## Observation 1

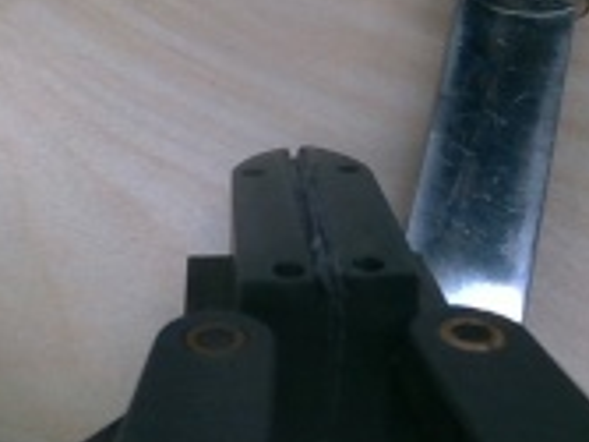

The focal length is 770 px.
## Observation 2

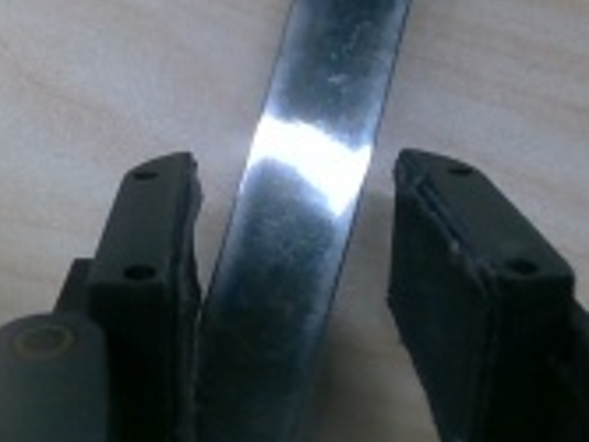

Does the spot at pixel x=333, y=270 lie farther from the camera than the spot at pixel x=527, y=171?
No.
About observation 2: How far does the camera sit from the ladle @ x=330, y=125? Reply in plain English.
From where the picture was taken, the ladle @ x=330, y=125 is about 0.096 m away.
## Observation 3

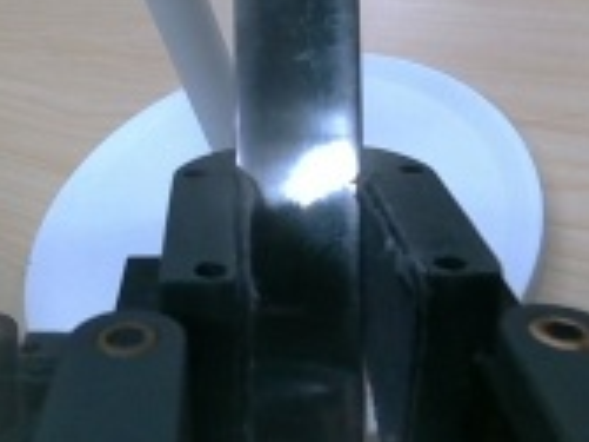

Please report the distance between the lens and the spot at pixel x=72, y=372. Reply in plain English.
The distance from the camera to the spot at pixel x=72, y=372 is 0.065 m.
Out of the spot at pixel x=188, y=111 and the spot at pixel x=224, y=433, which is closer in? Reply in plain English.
Of the spot at pixel x=188, y=111 and the spot at pixel x=224, y=433, the shallower in depth is the spot at pixel x=224, y=433.
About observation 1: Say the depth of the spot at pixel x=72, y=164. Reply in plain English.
The spot at pixel x=72, y=164 has a depth from the camera of 0.117 m.
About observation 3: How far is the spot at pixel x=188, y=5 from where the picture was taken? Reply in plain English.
The spot at pixel x=188, y=5 is at a depth of 0.231 m.
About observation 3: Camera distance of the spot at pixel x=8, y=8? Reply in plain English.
The spot at pixel x=8, y=8 sits 0.518 m from the camera.
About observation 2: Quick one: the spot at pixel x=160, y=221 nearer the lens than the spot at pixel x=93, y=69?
Yes.
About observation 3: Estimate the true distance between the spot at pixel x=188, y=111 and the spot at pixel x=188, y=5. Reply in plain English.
The distance of the spot at pixel x=188, y=111 from the spot at pixel x=188, y=5 is about 0.137 m.
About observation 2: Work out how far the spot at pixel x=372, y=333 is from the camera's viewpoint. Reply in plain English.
The spot at pixel x=372, y=333 lies at roughly 0.120 m from the camera.
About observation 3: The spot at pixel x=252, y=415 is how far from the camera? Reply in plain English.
The distance between the lens and the spot at pixel x=252, y=415 is 0.090 m.
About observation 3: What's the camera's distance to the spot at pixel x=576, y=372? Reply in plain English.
Looking through the camera, the spot at pixel x=576, y=372 is about 0.069 m away.
